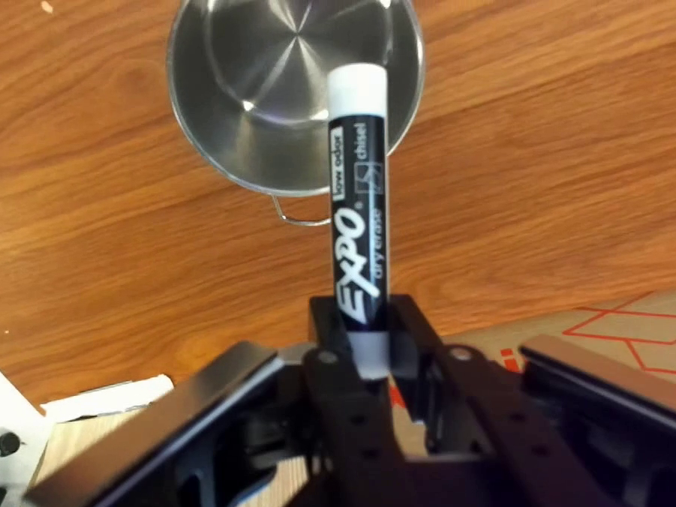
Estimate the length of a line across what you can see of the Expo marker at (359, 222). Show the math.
True span ≈ 1.6 cm
Edges: (331, 222), (387, 222)
Apparent span = 387 - 331 = 56 px
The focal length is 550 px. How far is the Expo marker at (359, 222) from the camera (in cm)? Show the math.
Depth = focal length × true span / apparent span = 550 × 1.6 / 56 = 15.7 cm
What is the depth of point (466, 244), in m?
0.335
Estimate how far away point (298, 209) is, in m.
0.332
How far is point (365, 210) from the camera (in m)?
0.157
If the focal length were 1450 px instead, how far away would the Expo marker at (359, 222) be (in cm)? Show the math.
Depth = focal length × true span / apparent span = 1450 × 1.6 / 56 = 41.4 cm
